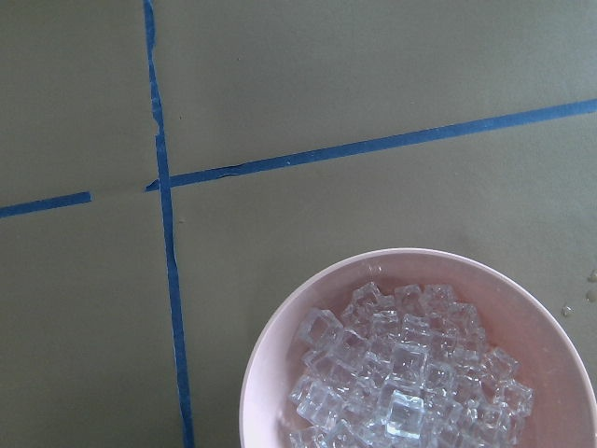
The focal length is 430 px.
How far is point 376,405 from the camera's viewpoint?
11.83 inches

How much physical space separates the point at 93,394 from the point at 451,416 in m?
0.296

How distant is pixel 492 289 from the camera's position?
26.7cm

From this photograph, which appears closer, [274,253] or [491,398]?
[491,398]

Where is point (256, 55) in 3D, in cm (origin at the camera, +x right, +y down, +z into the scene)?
(-4.0, -15.2, 39.3)

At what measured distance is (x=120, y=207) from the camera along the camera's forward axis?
39.3 cm

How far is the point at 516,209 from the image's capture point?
34.7 cm

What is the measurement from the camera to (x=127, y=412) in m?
0.371

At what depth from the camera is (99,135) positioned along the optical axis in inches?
15.93

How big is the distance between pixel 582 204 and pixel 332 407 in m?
0.250

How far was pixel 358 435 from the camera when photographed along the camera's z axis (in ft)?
0.977

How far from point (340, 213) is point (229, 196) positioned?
0.322 feet

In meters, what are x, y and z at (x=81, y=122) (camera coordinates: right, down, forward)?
(-0.207, -0.095, 0.409)

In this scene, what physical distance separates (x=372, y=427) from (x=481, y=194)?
0.199 m

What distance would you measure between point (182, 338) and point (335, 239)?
0.515 ft

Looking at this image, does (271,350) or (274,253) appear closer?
(271,350)

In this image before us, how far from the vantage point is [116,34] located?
415 mm

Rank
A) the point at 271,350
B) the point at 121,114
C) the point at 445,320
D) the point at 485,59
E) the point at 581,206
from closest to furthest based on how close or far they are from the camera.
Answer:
1. the point at 271,350
2. the point at 445,320
3. the point at 581,206
4. the point at 485,59
5. the point at 121,114

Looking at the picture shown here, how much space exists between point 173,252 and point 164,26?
0.705 ft

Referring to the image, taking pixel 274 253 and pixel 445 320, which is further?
pixel 274 253

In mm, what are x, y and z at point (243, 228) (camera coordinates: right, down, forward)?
(-49, 5, 376)

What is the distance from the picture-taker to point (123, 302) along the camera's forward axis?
1.255 feet

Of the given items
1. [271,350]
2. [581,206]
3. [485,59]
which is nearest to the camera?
[271,350]
